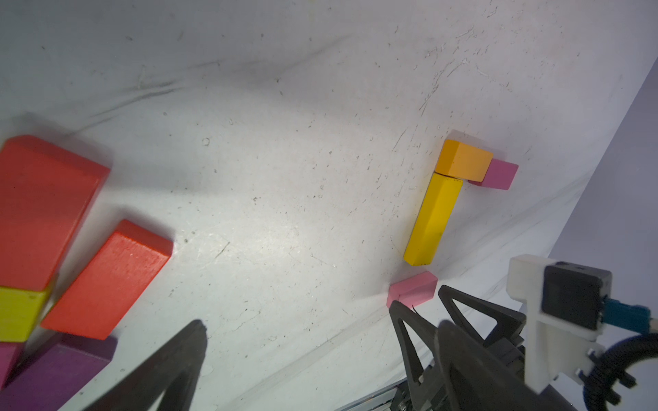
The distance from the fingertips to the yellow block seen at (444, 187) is 17.7 cm.
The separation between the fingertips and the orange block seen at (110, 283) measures 11.4 cm.
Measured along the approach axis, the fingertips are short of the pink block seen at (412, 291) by 12.4 cm.
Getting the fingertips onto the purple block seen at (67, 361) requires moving 13.8 cm to the left, 4.0 cm down and 1.2 cm forward.
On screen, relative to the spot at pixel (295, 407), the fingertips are higher.
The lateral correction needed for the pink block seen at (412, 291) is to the right.
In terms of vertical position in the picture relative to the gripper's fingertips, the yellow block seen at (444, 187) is further up.
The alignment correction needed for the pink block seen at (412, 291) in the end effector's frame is 9.9 cm to the right and 11.1 cm down.
